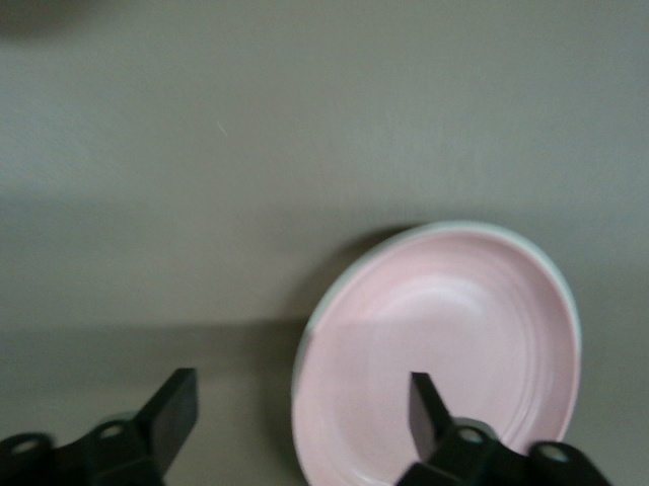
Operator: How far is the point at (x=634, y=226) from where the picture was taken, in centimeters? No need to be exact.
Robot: about 29 cm
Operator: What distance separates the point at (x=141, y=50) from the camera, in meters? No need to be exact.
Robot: about 0.20 m
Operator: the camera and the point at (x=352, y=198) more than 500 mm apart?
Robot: no
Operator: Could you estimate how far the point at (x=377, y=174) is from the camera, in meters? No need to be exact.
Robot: about 0.24 m
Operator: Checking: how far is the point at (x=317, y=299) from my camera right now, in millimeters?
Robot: about 241 mm
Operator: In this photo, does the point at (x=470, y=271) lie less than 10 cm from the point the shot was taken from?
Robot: no
